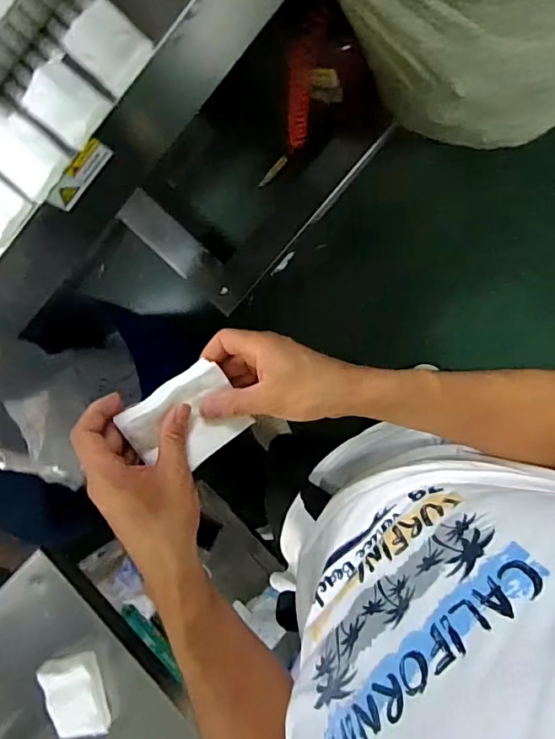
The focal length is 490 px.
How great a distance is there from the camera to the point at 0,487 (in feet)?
4.14

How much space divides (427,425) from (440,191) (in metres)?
1.21

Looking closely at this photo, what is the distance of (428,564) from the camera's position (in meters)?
0.32

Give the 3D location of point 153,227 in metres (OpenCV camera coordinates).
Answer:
(-0.341, -0.395, 1.356)

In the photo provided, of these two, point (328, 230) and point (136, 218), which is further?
point (328, 230)

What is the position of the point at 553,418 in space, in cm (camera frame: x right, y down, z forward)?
(23.2, 4.1, 40.6)

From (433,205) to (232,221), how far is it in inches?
23.65

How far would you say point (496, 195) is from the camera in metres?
1.39

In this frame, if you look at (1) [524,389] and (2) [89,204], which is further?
(2) [89,204]

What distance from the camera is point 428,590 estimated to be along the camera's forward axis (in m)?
0.30

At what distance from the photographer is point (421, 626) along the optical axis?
28.1 centimetres

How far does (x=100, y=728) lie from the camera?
0.66 meters

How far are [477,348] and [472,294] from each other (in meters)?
0.17

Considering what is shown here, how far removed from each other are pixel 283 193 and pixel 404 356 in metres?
0.64

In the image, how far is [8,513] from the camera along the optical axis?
4.215ft

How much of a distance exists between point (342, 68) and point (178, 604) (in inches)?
52.57

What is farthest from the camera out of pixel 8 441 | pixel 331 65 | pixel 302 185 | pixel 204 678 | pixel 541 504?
pixel 302 185

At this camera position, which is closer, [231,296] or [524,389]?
[524,389]

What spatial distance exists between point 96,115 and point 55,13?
0.763 ft

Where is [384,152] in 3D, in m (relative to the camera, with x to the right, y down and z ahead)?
(0.305, -0.619, 1.387)

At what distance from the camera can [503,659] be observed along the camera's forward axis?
0.23 metres

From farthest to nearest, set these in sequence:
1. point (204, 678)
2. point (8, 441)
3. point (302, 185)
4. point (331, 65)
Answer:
point (302, 185) > point (331, 65) > point (8, 441) > point (204, 678)

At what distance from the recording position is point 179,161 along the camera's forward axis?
4.278ft
